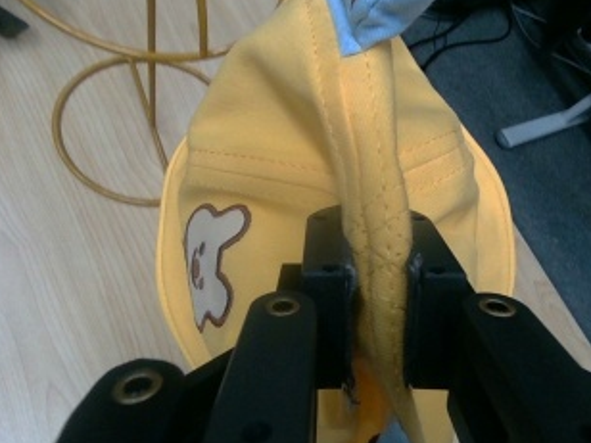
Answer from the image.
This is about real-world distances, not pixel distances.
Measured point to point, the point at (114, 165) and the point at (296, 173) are 29.6 cm apart.
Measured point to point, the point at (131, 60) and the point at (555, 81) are 173.4 cm apart.
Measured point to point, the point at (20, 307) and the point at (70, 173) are 11.3 cm apart.
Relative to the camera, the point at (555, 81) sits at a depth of 159.7 cm.
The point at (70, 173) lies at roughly 35.8 cm from the camera.
